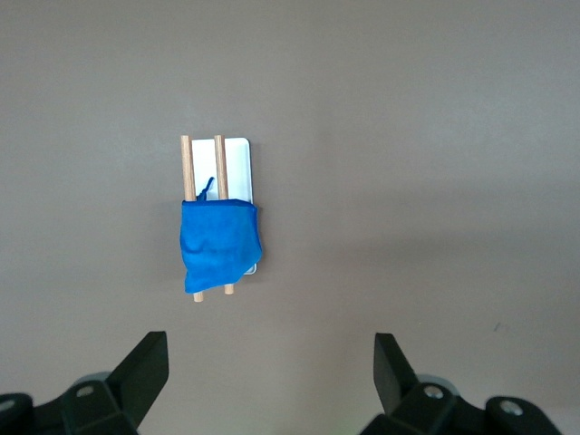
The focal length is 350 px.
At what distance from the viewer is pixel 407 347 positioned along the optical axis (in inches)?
26.19

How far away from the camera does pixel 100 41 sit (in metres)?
0.590

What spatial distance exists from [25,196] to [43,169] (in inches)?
2.34

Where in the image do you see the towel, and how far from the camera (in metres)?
(218, 243), 0.516 metres

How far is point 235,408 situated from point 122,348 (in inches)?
9.73

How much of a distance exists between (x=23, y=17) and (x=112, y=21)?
14.8 cm

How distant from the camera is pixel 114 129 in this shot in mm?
611

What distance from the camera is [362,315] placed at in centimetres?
65.7

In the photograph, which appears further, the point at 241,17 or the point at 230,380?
the point at 230,380

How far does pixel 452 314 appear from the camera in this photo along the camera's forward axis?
25.78 inches

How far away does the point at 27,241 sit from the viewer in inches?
25.26

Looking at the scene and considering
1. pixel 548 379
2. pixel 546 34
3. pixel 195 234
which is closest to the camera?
pixel 195 234

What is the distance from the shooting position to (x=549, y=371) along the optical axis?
0.670 metres

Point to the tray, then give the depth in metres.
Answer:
(237, 163), 0.605 metres

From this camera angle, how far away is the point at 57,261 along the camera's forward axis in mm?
647

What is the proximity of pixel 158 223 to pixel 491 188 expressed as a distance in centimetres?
60.1

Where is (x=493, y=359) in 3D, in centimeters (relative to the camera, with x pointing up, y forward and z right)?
(-26.4, 66.8, 38.5)

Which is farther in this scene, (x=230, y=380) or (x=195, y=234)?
(x=230, y=380)

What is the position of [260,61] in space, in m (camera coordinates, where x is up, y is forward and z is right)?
(0.272, 0.593, -0.055)

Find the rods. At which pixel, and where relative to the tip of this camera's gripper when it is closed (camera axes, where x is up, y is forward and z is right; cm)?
[186, 163], offset (14.3, 32.4, -13.8)
